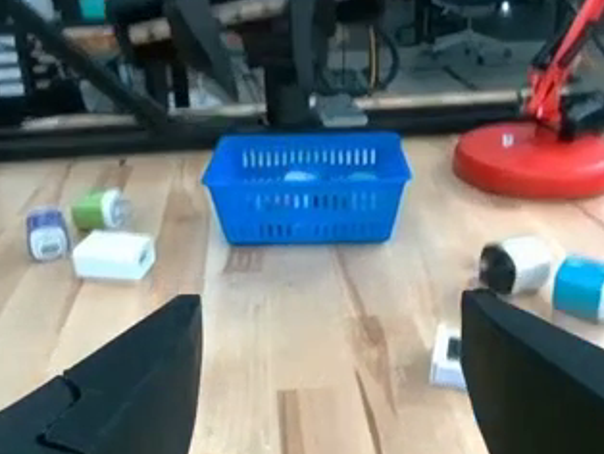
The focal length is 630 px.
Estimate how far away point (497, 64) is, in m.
4.44
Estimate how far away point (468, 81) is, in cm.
390.7
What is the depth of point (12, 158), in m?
0.70
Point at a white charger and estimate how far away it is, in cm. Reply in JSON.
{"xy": [116, 254], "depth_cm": 44.0}
